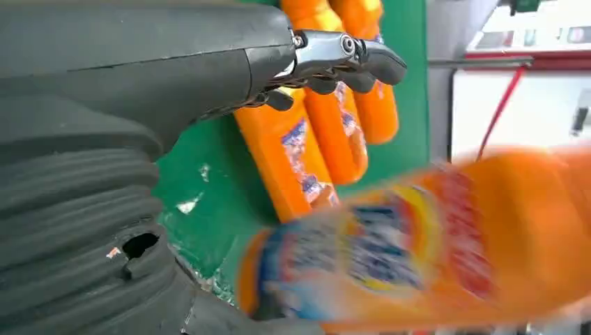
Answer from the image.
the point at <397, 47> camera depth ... 0.627 m
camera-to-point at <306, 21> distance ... 0.324 m
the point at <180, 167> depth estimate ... 0.283 m
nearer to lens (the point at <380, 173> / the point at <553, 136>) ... the point at <380, 173>
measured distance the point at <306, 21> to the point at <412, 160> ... 0.601 m
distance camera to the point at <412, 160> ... 0.823 m
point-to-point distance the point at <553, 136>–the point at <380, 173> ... 3.484 m
